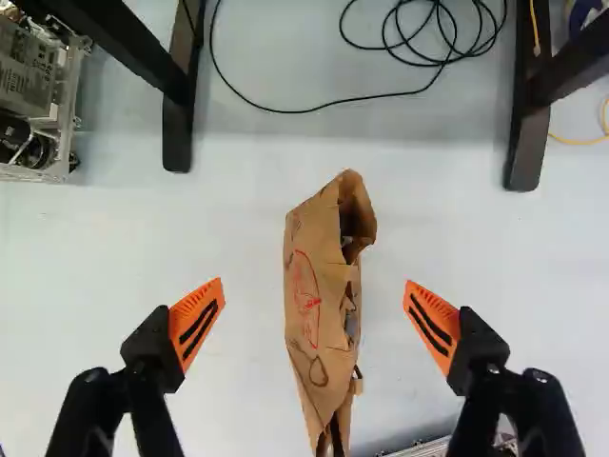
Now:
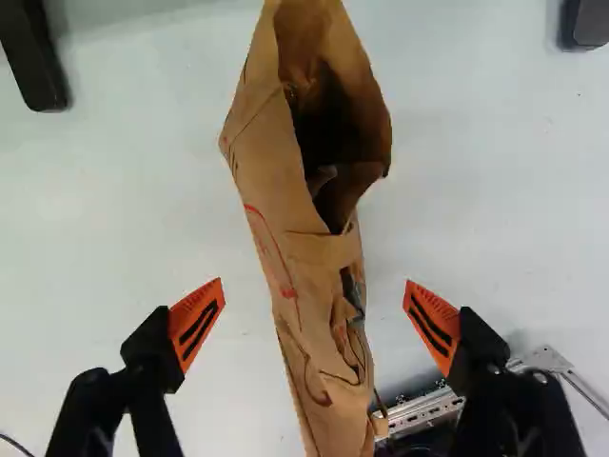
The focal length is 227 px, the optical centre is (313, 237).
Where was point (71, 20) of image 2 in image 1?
[207, 127]
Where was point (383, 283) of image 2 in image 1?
[374, 333]
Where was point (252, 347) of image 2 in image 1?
[257, 373]
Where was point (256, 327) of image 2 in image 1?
[265, 355]
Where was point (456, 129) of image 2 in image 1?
[432, 229]
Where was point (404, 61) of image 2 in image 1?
[400, 185]
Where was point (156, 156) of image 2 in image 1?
[233, 212]
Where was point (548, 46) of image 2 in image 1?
[495, 188]
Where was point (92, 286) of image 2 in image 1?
[149, 293]
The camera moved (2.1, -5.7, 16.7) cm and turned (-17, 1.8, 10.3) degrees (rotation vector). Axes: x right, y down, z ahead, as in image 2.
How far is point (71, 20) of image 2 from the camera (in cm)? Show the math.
Match in image 1: (207, 127)
Lens distortion: too large to triangulate
Depth by eye ≈ 33.9 cm
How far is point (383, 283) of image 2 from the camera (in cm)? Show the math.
Match in image 1: (374, 333)
Lens distortion: small
With the camera's turn undone = (374, 333) rotated by (17, -1.8, -10.3) degrees = (372, 250)
Shift in y = 250 − 283 = -33 px
Pixels from centre = 250 − 237 = 13 px
Depth = (focal length × move down − pixels from centre × move ahead) ÷ shift = (227 × (-5.7) − 13 × 16.7) ÷ (-33) = (-1293.9 − 217.1) ÷ (-33) = -1511 ÷ (-33) = 45.8 cm
